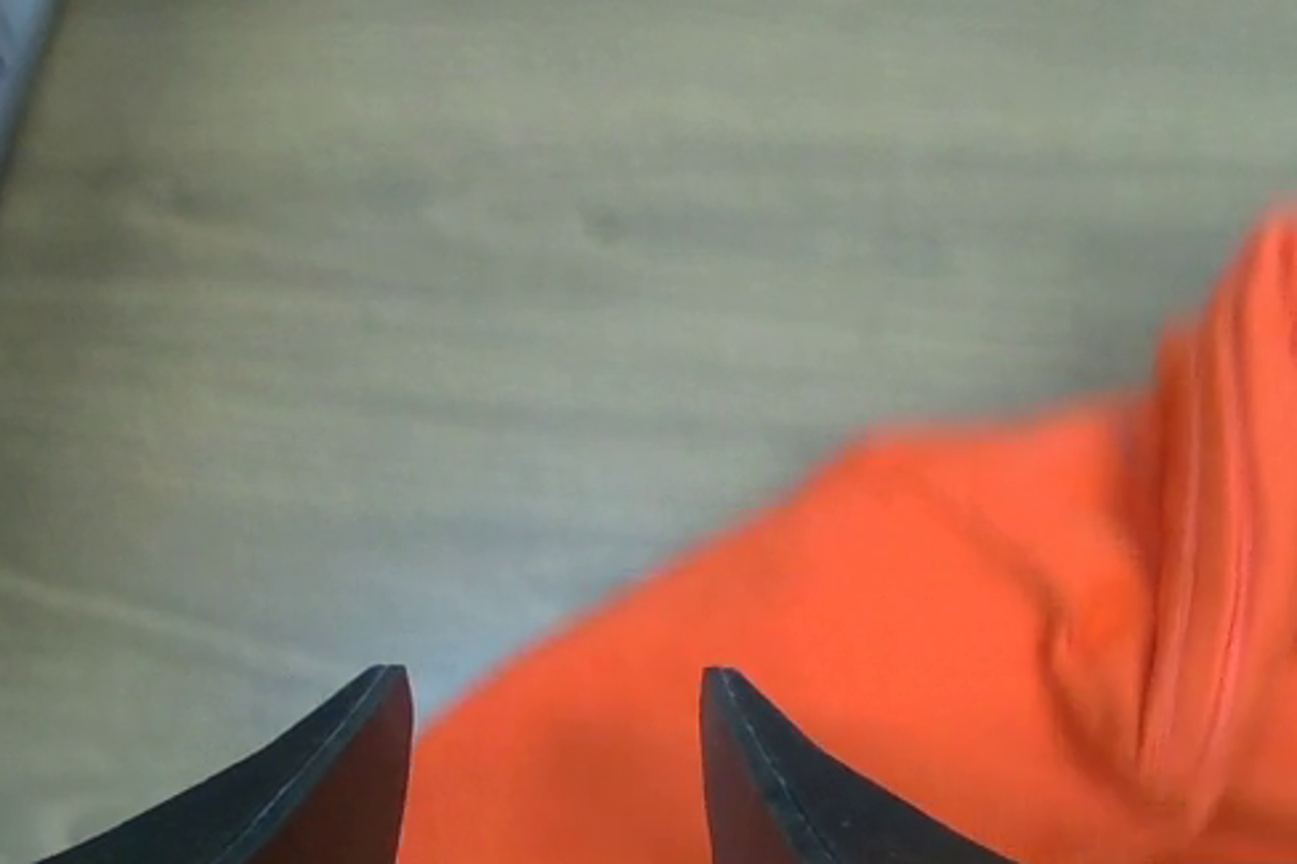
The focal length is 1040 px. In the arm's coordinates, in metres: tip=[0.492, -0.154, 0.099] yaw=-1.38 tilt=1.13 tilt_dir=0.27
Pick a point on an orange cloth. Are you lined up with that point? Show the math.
Orange cloth: at (1125, 631)
Going straight down, the gripper lands at: (628, 738)
Error right in the picture ≈ 0.098 m
Error up in the picture ≈ 0.017 m
Picture right, in the arm's axes = (cos(yaw), sin(yaw)) = (cos(-1.38), sin(-1.38)) = (0.190, -0.982)
Picture up, in the arm's axes = (-sin(yaw), cos(yaw)) = (0.982, 0.190)
Move = error right · picture right + error up · picture up = 0.098 · (0.190, -0.982) + 0.017 · (0.982, 0.190) = (0.035, -0.093) m
New position = tip + move = (0.492, -0.154) + (0.035, -0.093) = (0.527, -0.247) m
Length of the move = √(0.035² + (-0.093)²) = 0.099 m
Lined up (within 0.02 m)? 0.099 ≥ 0.02, so no
